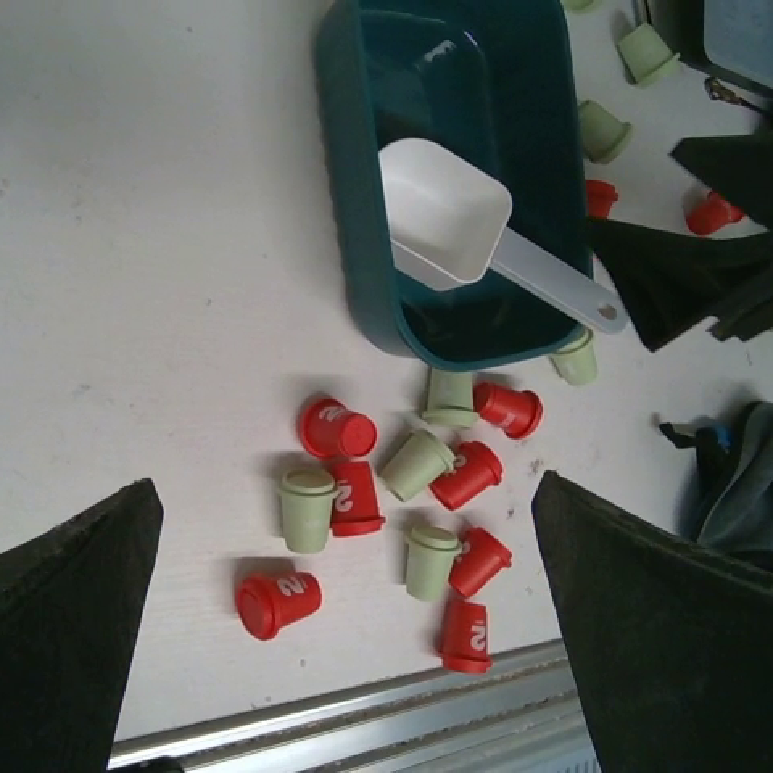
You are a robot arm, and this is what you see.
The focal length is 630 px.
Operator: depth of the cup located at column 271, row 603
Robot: approx. 0.351 m
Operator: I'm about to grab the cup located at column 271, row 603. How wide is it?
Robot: approx. 0.030 m
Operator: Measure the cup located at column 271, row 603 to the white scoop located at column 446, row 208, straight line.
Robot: approx. 0.260 m
